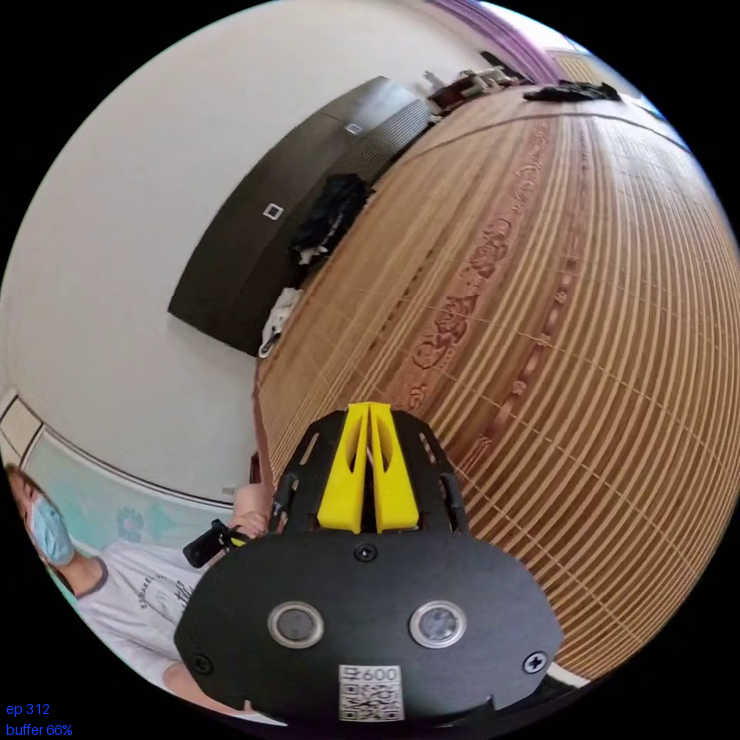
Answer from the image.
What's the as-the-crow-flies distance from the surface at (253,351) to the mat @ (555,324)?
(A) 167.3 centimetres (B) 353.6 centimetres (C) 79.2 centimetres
(A) 167.3 centimetres
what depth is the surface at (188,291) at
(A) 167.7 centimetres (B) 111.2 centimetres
(B) 111.2 centimetres
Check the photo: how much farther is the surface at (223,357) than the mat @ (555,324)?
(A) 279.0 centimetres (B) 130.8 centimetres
(B) 130.8 centimetres
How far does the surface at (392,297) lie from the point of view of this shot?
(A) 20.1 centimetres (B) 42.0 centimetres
(B) 42.0 centimetres
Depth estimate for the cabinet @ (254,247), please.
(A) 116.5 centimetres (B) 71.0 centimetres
(A) 116.5 centimetres
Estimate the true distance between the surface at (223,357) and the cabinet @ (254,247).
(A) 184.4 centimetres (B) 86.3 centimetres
(B) 86.3 centimetres
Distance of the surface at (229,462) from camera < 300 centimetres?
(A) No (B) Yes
(B) Yes
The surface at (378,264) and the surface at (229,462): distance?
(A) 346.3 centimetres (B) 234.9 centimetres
(B) 234.9 centimetres
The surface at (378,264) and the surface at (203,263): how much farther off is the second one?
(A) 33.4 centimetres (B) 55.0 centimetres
(B) 55.0 centimetres
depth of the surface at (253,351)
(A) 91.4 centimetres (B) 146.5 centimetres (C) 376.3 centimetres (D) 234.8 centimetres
(B) 146.5 centimetres
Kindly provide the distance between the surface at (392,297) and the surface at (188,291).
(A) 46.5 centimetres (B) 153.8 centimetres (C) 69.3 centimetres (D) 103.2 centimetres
(B) 153.8 centimetres
